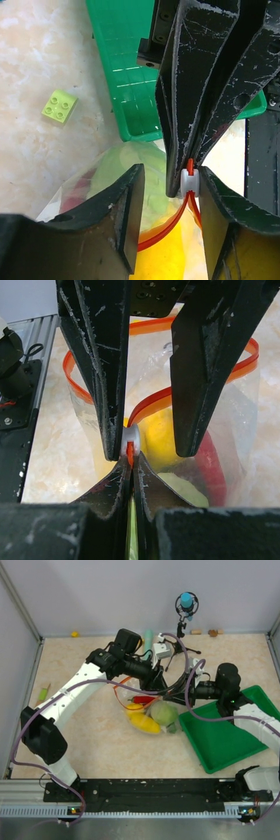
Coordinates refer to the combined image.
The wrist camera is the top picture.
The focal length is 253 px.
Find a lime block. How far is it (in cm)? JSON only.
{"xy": [60, 107], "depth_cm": 35.4}
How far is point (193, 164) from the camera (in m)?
0.14
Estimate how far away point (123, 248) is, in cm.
8.9
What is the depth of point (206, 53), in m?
0.11
